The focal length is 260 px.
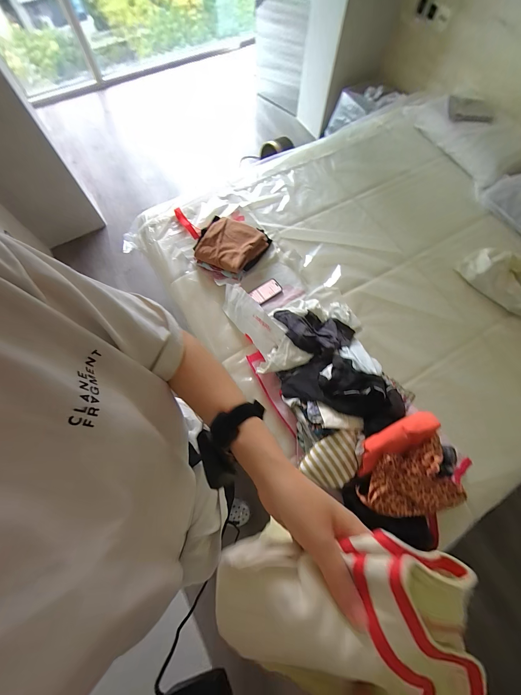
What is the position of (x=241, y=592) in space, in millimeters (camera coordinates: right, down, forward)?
(-16, 207, 222)

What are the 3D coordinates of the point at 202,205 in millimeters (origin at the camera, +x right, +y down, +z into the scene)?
(-291, -707, 1313)

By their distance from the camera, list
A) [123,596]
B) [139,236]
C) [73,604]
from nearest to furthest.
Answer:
[73,604] < [123,596] < [139,236]

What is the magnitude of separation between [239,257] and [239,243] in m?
0.088

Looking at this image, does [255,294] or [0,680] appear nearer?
[0,680]

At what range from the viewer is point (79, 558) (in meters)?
0.193

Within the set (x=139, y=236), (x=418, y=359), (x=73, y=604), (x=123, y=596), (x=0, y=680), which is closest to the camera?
(x=0, y=680)

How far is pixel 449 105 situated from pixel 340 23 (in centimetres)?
116.1

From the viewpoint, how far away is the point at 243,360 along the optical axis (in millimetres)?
1034

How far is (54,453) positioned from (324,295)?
1072 millimetres

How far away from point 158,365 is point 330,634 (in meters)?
0.287

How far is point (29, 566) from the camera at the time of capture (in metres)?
0.167

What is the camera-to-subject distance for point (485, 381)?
3.346ft

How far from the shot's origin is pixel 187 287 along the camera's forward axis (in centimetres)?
114.5

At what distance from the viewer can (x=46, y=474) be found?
0.186m

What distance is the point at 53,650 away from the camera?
0.572 feet

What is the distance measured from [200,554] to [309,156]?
1777 mm

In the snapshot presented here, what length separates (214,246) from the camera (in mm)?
1107

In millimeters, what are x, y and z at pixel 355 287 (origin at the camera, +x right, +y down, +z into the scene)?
(417, -265, 1156)

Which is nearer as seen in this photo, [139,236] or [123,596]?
[123,596]

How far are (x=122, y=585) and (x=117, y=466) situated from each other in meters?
0.103

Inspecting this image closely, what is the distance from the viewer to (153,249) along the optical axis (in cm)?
122.9

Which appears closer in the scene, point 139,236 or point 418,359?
point 418,359
